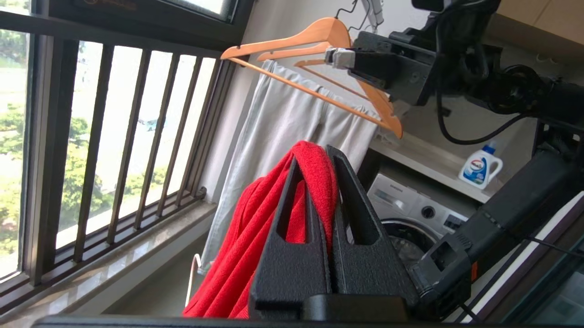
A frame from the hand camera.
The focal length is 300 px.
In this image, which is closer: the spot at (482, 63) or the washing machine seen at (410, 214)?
the spot at (482, 63)

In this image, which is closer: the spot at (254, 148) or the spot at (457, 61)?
the spot at (457, 61)

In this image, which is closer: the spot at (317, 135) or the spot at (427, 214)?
the spot at (317, 135)

